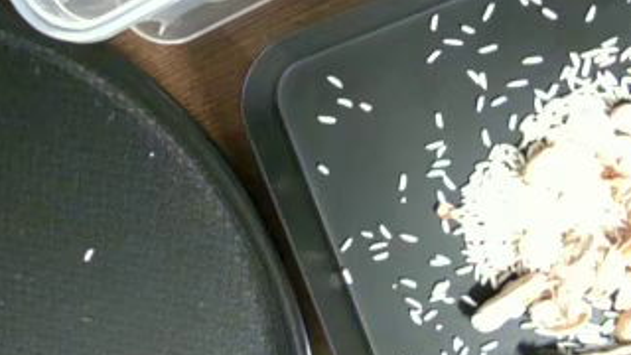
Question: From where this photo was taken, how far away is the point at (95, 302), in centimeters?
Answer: I'd estimate 27.4 cm.

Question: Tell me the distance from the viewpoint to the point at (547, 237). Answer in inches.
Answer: I'd estimate 10.4 in.

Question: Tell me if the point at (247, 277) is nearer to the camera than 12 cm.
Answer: No.

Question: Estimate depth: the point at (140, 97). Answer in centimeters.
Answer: Somewhere near 25.7 cm.

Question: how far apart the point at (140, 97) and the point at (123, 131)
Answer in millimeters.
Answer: 16 mm

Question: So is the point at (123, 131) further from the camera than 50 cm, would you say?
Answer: No.

